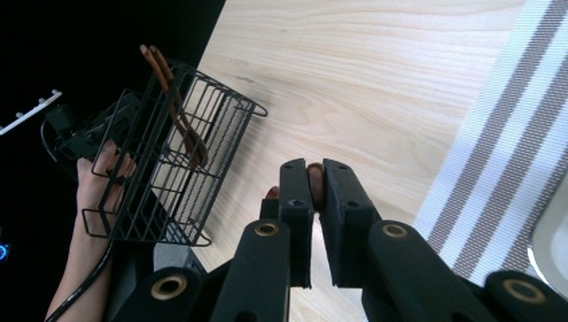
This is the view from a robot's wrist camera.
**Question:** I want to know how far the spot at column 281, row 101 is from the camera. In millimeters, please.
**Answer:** About 375 mm.

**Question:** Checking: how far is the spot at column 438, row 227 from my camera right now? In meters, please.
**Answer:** Roughly 0.215 m.

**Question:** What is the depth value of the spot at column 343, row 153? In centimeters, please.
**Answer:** Approximately 28.9 cm.

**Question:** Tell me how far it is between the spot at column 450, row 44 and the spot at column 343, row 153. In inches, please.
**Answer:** It comes to 5.1 in.

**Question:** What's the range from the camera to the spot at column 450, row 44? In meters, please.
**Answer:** Estimated at 0.242 m.

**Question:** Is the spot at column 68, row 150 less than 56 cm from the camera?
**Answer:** Yep

